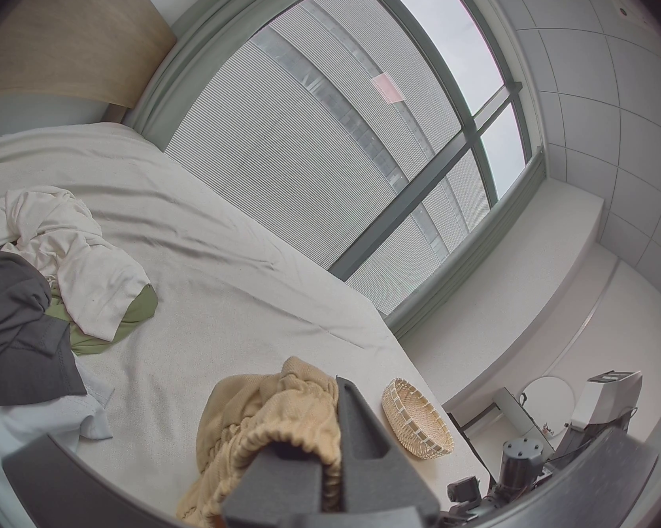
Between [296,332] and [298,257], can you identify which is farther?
[298,257]

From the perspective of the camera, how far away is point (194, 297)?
0.34m

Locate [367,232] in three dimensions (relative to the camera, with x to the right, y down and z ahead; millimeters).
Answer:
(270, -234, 1493)

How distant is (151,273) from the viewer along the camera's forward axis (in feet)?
0.96

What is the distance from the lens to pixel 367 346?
0.79 m

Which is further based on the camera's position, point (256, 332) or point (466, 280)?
point (466, 280)

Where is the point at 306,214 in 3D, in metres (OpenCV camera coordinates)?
(-0.149, -0.320, 1.291)

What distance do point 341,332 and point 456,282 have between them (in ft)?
5.30

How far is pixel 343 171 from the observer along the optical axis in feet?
4.07

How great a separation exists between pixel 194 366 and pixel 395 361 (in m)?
0.91

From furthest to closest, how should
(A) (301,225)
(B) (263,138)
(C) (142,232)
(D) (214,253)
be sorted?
(A) (301,225), (B) (263,138), (D) (214,253), (C) (142,232)

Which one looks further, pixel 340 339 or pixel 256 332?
pixel 340 339

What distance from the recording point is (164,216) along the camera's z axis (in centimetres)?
42.9

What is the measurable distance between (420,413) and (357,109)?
153.2 centimetres

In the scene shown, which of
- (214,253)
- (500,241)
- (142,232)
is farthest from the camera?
(500,241)

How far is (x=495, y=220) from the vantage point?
1623 mm

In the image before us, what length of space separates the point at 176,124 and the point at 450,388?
8.565 feet

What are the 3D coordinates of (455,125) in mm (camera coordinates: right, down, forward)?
(1005, -1119, 1314)

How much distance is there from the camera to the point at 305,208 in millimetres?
1271

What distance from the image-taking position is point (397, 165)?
4.401 feet

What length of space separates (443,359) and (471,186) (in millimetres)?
1571

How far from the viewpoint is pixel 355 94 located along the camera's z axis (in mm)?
1019

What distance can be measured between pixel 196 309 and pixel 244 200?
933 mm
